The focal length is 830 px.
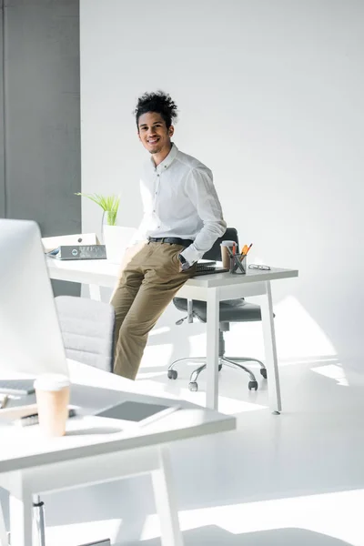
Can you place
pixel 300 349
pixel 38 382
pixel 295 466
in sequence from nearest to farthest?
pixel 38 382
pixel 295 466
pixel 300 349

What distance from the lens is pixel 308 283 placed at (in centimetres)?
640

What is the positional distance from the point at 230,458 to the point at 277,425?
60 cm

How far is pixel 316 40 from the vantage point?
6.17 metres

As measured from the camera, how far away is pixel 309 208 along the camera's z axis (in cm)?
633

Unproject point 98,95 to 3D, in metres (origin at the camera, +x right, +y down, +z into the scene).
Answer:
(-0.74, -1.57, 7.34)

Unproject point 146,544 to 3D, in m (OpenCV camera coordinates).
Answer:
(-0.12, 0.96, 2.94)

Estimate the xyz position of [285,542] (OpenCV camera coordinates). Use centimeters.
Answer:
(37, 96, 297)

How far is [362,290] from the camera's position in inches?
242

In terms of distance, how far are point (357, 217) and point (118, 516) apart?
355 centimetres

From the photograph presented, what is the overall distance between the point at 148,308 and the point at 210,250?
1109 mm

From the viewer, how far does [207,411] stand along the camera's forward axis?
78.9 inches

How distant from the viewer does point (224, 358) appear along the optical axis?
5395mm

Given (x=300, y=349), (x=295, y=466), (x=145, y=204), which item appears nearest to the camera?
(x=295, y=466)

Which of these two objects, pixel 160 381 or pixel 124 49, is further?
pixel 124 49

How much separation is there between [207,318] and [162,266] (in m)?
0.38

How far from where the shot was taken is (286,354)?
6.27 m

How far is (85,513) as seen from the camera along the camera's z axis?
10.6 ft

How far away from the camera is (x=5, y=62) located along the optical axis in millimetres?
6715

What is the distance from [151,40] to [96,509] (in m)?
4.77

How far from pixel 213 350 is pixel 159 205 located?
0.89m

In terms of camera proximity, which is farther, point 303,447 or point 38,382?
point 303,447

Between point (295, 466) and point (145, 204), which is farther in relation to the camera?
point (145, 204)
